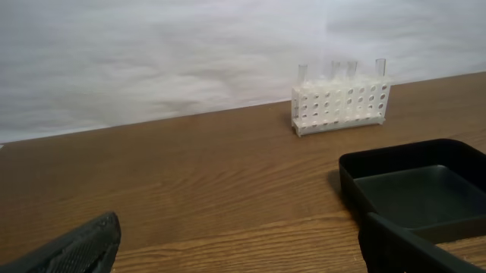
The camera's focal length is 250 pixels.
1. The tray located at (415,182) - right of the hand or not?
Yep.
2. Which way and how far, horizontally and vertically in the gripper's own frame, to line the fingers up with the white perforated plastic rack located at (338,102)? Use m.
0.165 m to the right; 0.074 m down.
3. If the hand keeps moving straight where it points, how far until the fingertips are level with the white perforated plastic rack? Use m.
0.383 m.
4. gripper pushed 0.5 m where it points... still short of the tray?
Nope.
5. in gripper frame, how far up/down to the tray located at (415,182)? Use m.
0.137 m down.
